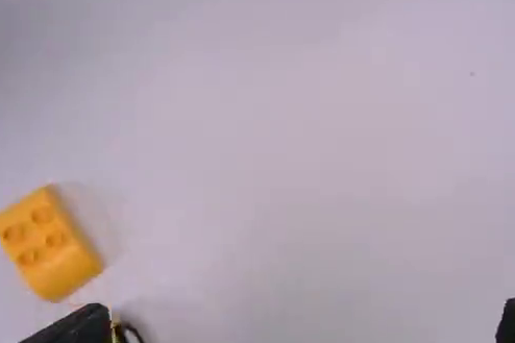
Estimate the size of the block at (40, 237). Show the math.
True size ≈ 5.8 cm
Endpoints: (17, 202), (75, 289)
Apparent size = sqrt((75 - 17)^2 + (289 - 202)^2) = 105 px
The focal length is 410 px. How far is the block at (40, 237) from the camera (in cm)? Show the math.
Depth = focal length * true size / apparent size = 410 * 5.8 / 105 = 22.6 cm
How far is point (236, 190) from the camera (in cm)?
25.9
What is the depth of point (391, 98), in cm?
28.8
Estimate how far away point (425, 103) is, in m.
0.290
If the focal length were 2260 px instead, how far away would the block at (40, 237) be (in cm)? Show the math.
Depth = focal length * true size / apparent size = 2260 * 5.8 / 105 = 124.8 cm
